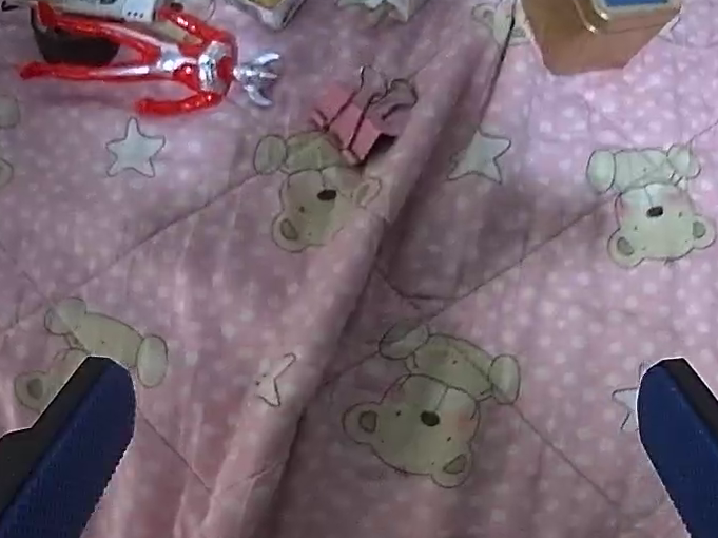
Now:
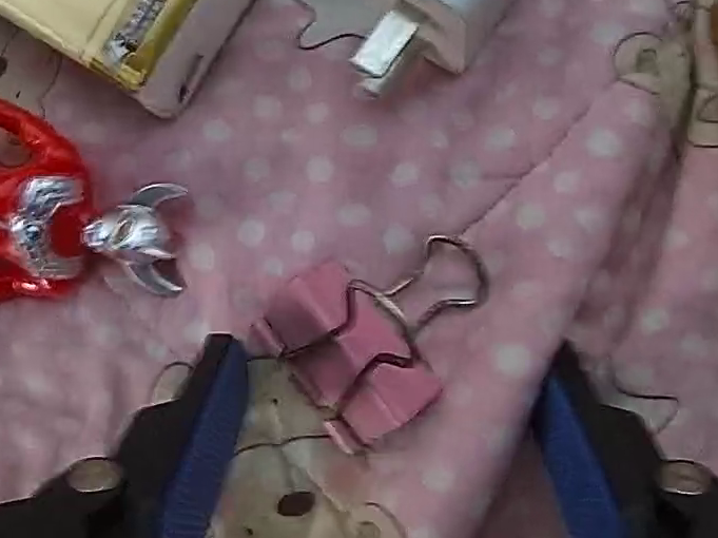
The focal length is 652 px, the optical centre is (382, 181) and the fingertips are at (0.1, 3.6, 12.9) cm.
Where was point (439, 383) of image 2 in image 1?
[396, 135]
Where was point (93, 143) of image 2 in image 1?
[239, 35]
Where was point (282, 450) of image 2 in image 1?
[321, 171]
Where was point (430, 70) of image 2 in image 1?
[393, 20]
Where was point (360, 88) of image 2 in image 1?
[363, 23]
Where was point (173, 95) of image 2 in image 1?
[280, 20]
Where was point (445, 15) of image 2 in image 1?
out of view
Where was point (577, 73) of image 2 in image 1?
[458, 18]
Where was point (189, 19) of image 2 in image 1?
out of view
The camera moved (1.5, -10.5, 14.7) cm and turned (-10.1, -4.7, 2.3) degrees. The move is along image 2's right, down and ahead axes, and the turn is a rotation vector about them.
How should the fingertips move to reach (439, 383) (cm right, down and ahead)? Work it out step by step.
Same point in image 1: (396, 135)
Lens distortion: small
Without the rotation = (396, 135) rotated by (10.1, 4.7, -2.3) degrees = (447, 15)
Disparity in y = 15 - 383 = -368 px
Pixels from centre = 15 - 181 = -166 px
Depth = (focal length * move down - pixels from centre * move ahead) / disparity = (652 * (-10.5) - (-166) * 14.7) / (-368) = (-6846 - (-2440.2)) / (-368) = -4405.8 / (-368) = 12.0 cm
Right of the camera ~ 1.1 cm
Down from the camera ~ 3.9 cm
Offset = (right, down, depth) - fingertips = (1.1, 3.9, 12.0) - (0.1, 3.6, 12.9) = (1.0, 0.3, -0.9) cm
Between the fingers? yes
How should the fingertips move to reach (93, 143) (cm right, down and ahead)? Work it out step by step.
Same point in image 1: (239, 35)
Lens distortion: significant, but it mostly cancels in the depth
Without the rotation = (239, 35) rotated by (10.1, 4.7, -2.3) degrees = (280, -84)
Disparity in y = -84 - 143 = -227 px
Pixels from centre = -84 - 181 = -265 px
Depth = (focal length * move down - pixels from centre * move ahead) / disparity = (652 * (-10.5) - (-265) * 14.7) / (-227) = (-6846 - (-3895.5)) / (-227) = -2950.5 / (-227) = 13.0 cm
Right of the camera ~ -6.2 cm
Down from the camera ~ -0.8 cm
Offset = (right, down, depth) - fingertips = (-6.2, -0.8, 13.0) - (0.1, 3.6, 12.9) = (-6.3, -4.4, 0.1) cm
Between the fingers? no
